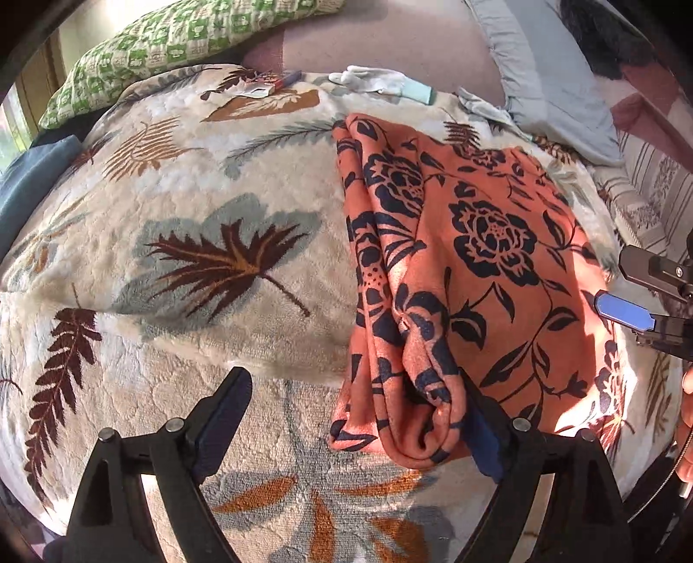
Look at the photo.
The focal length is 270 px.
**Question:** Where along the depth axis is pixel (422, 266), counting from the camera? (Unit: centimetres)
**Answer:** 10.8 cm.

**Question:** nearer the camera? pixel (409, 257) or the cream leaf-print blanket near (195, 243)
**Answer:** Pixel (409, 257).

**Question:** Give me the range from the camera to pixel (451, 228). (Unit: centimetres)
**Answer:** 13.7 cm.

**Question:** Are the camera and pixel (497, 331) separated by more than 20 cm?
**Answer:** No.

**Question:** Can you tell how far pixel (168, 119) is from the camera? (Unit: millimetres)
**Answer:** 255 mm.

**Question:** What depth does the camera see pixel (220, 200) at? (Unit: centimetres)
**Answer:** 19.2 cm.

